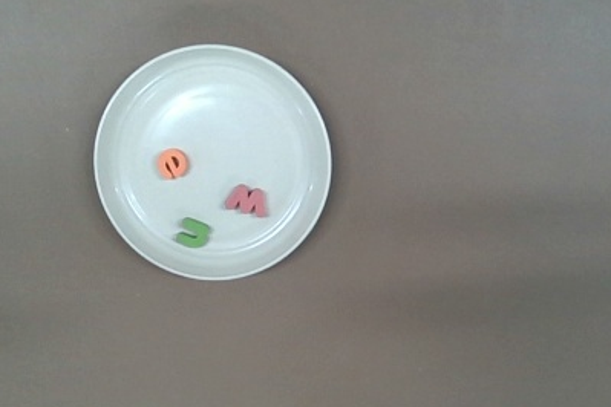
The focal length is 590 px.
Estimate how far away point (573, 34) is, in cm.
50.7
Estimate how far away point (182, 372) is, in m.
0.565
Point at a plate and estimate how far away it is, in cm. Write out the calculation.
Pixel: (222, 104)
Edge pixels: (94, 162), (330, 162)
Size in the image = 330 - 94 = 236 px
True size: about 19.8 cm
Depth = focal length * true size / size in the image = 590 * 19.8 / 236 = 49.5 cm
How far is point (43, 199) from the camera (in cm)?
52.5
